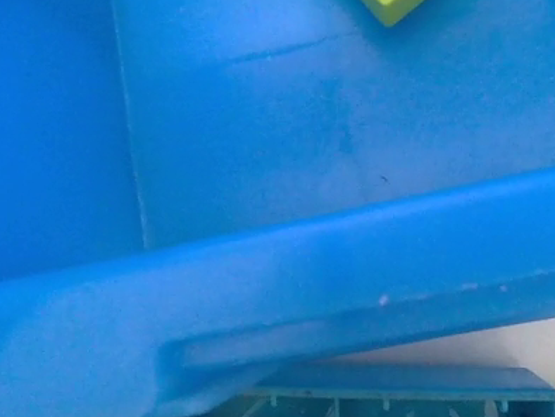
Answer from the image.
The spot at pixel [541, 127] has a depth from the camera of 9.5 centimeters.
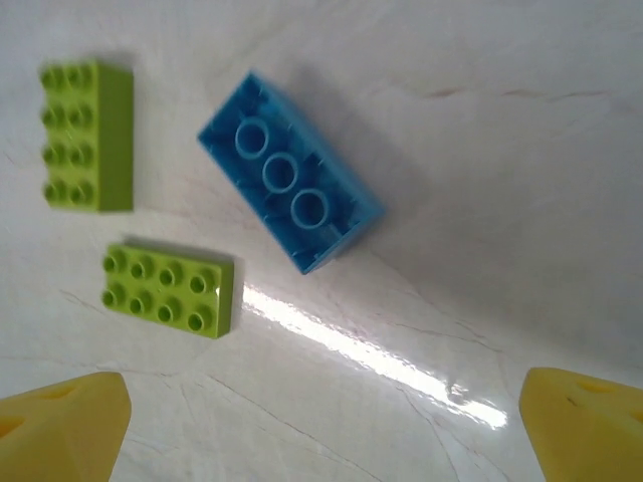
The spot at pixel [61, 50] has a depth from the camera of 19.1 centimeters.
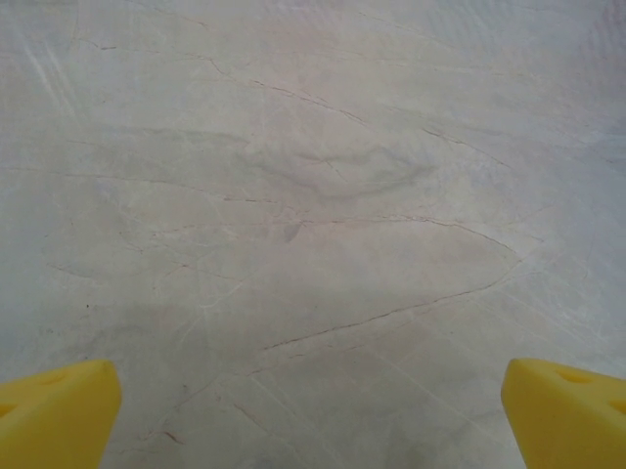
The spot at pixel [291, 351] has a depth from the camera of 14.0 centimeters.
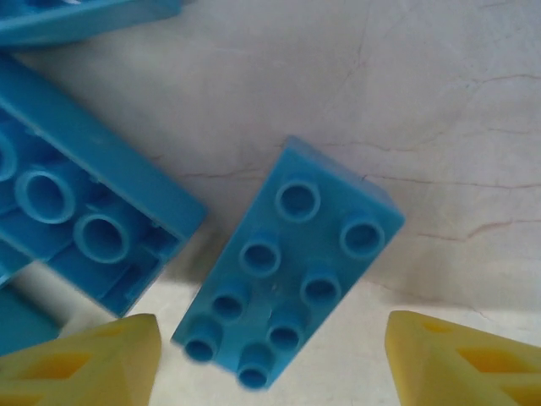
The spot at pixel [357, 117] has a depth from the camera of 8.4 centimeters.
